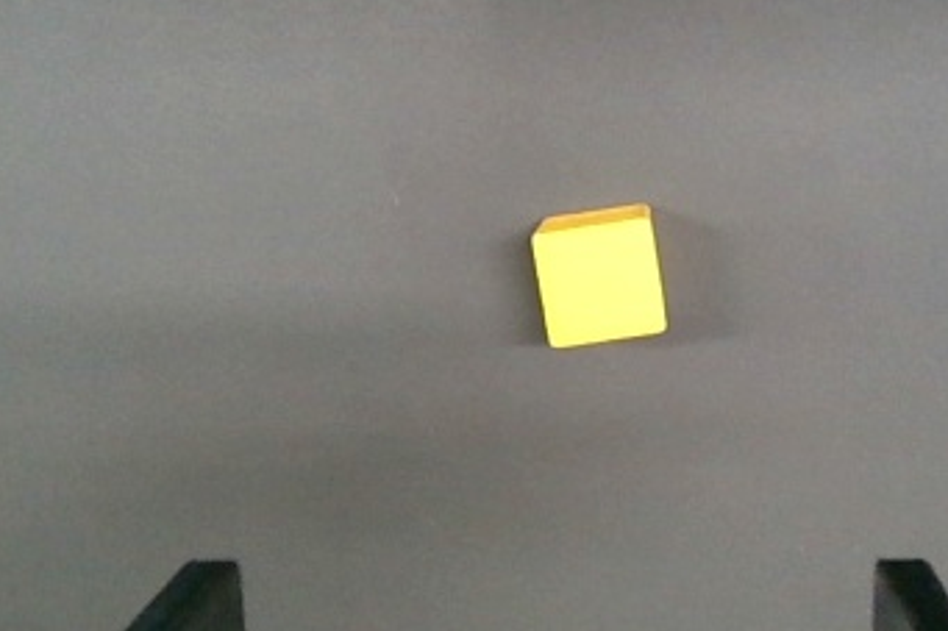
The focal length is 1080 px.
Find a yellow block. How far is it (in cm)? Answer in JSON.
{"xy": [596, 268], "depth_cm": 44.9}
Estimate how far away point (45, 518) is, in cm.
52.4
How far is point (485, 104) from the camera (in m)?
0.493
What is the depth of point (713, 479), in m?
0.513
